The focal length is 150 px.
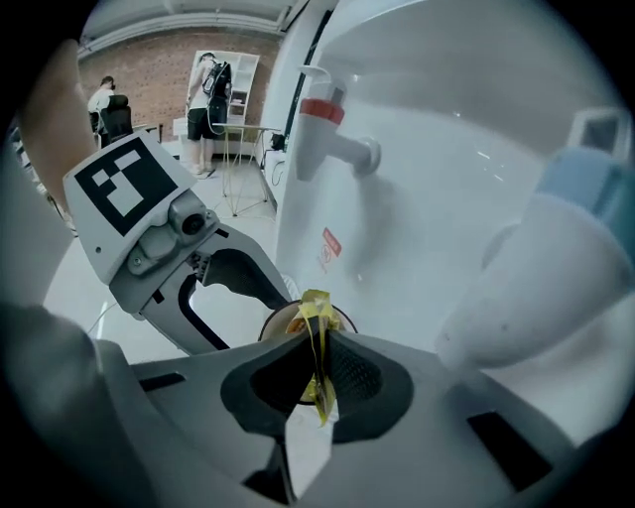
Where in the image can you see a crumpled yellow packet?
[317, 337]

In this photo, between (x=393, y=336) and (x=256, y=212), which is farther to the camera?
(x=256, y=212)

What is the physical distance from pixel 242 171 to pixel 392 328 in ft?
9.015

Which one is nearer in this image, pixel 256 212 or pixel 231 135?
pixel 256 212

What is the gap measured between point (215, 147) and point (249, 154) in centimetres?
69.6

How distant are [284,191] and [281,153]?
1.968m

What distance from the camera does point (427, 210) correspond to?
0.065 meters

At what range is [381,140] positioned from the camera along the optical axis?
0.274 ft

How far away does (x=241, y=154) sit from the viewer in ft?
8.245

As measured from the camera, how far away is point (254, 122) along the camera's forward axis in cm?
224.8

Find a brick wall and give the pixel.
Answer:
(150,80)

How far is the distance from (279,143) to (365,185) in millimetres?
2367

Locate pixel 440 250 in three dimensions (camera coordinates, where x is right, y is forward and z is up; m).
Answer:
(0.058, 0.061, 0.002)

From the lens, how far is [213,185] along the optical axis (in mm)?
1532

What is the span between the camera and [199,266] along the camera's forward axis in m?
0.116

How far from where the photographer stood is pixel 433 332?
0.205 ft

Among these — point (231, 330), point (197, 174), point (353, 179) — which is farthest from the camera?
point (197, 174)

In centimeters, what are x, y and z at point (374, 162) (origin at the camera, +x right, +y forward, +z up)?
(3.8, 9.2, 6.5)

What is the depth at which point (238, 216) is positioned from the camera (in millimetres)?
1190
